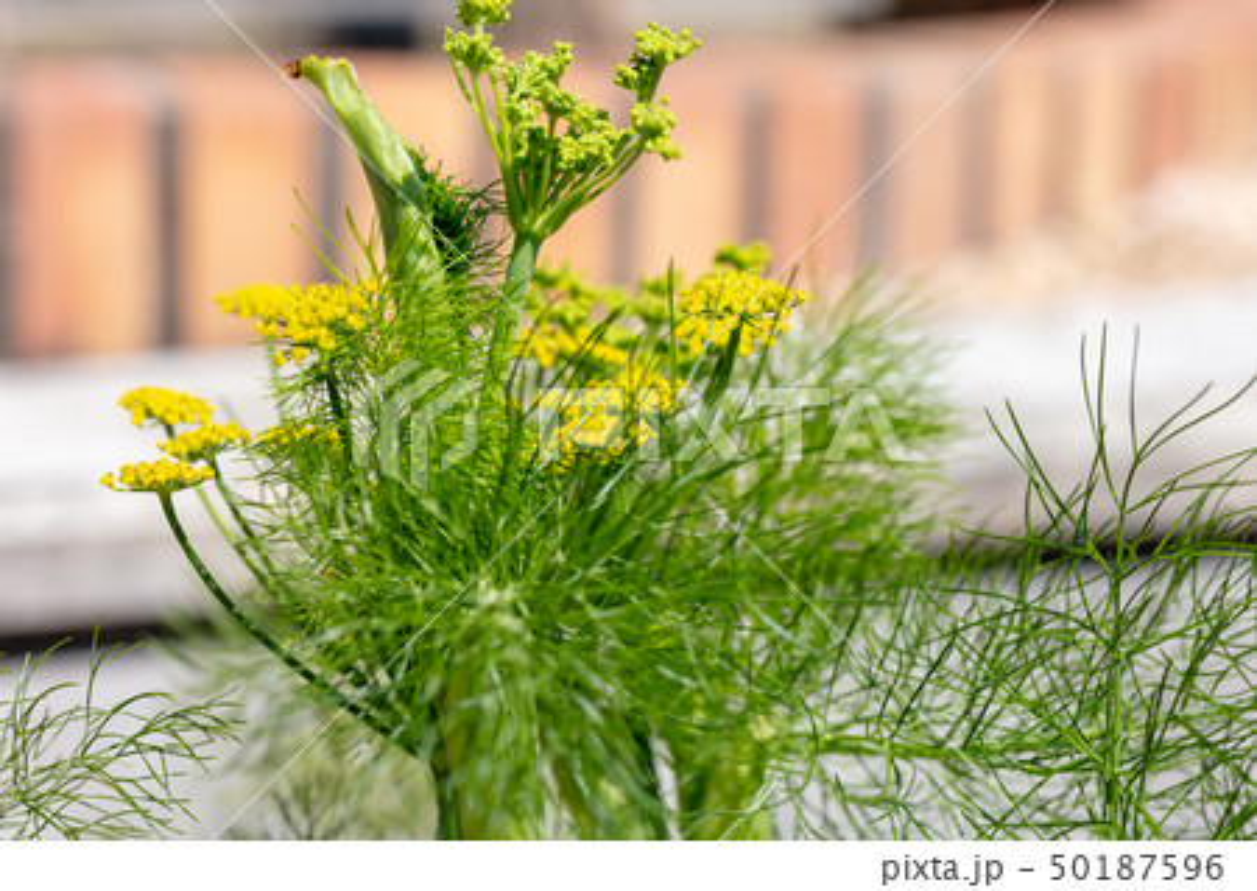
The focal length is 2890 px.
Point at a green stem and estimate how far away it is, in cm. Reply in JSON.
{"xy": [258, 632], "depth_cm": 90.1}
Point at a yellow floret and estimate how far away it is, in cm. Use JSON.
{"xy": [736, 311], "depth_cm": 92.2}
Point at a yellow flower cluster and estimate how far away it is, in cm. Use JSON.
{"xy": [300, 314], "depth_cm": 91.5}
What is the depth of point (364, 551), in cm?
94.6
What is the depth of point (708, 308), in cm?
93.3
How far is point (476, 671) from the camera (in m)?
0.889
